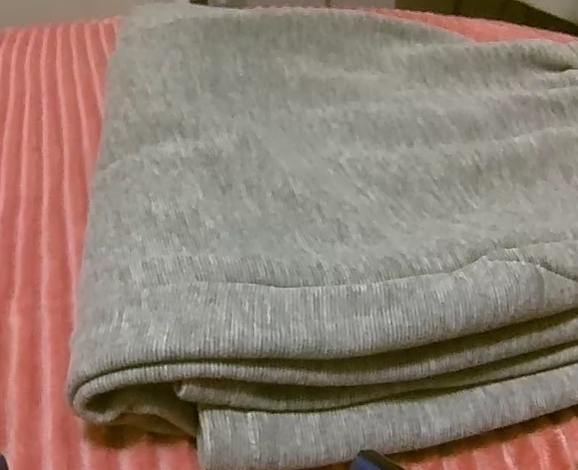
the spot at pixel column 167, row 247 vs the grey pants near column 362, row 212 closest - The spot at pixel column 167, row 247.
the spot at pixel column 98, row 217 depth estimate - 18.3 centimeters.
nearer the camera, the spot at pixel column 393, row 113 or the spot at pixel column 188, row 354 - The spot at pixel column 188, row 354.
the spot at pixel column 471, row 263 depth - 16.5 centimeters.
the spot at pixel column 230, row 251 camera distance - 16.7 centimeters.
